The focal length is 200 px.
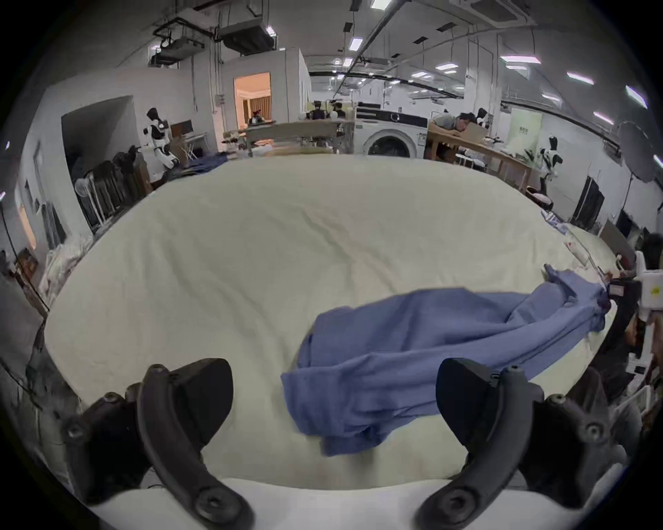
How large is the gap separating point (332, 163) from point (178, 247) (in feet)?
2.177

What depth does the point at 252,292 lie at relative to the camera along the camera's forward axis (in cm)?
23.5

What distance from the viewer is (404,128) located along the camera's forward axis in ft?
3.867

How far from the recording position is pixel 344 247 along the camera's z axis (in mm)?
302

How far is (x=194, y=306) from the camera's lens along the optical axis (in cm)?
21.2

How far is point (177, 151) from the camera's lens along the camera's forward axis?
2787mm

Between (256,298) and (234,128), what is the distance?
672.9 cm

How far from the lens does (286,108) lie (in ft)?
14.693

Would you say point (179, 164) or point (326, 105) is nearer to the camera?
point (179, 164)

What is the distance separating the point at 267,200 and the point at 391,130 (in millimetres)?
1287

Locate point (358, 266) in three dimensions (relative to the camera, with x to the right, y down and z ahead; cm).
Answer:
(3.7, 0.2, 27.0)

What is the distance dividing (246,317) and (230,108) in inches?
269.33

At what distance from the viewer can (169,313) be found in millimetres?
200

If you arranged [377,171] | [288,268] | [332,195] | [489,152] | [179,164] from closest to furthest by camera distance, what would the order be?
[288,268], [332,195], [377,171], [489,152], [179,164]

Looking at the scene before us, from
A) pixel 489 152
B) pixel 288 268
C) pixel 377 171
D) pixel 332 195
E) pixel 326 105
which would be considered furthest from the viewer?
pixel 326 105

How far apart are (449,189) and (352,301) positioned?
1.940 ft

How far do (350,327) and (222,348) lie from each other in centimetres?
14.0

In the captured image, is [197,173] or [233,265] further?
[197,173]

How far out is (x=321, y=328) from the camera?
19.6cm

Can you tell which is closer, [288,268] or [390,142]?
[288,268]

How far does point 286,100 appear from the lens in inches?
169.64

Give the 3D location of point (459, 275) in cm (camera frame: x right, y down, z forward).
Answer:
(19.1, 1.6, 25.7)

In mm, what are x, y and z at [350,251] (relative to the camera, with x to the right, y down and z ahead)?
(28, -21, 294)
